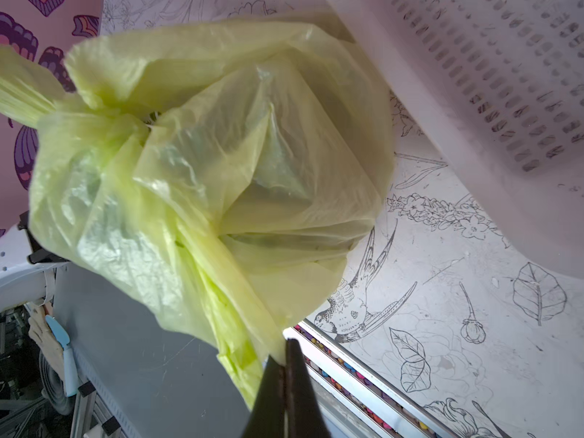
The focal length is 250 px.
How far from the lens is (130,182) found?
9.4 cm

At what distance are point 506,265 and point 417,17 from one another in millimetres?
224

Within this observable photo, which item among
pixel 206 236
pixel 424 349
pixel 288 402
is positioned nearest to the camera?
pixel 288 402

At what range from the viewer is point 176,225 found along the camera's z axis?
9.4cm

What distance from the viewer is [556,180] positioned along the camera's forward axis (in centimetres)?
20.1

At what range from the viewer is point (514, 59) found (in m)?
0.204

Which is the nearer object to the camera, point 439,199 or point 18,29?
point 439,199

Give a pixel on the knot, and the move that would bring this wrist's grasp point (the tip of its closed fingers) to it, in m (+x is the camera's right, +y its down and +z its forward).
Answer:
[91,118], offset (-0.083, -0.089, 0.006)

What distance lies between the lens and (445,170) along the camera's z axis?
236 millimetres

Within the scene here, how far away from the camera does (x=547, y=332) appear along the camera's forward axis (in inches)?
8.60

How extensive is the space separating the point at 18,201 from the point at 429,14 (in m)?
0.814

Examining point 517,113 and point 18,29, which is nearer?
point 517,113

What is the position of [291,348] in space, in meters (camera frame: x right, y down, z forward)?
(-0.001, 0.042, 0.087)

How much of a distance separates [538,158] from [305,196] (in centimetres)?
21.0

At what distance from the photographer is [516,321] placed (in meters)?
0.227

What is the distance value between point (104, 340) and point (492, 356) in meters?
0.711

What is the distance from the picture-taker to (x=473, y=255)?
23.5 centimetres

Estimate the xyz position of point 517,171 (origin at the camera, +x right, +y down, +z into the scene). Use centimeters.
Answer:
(18.7, -3.7, 21.1)
